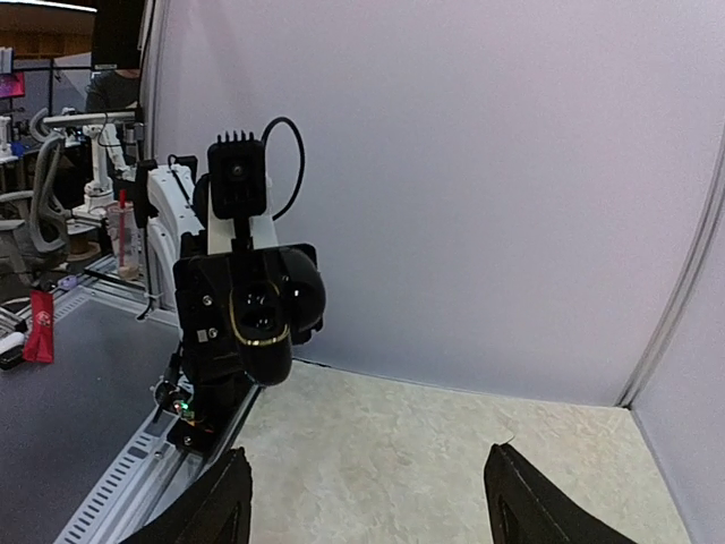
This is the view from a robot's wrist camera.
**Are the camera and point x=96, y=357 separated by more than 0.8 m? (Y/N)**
N

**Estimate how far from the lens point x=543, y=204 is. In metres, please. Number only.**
0.560

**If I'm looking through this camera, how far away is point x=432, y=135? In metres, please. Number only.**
0.547

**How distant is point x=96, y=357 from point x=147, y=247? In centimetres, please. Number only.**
23.6

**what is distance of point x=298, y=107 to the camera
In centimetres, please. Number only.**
55.7

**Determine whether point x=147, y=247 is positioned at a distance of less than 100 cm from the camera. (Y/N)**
Y

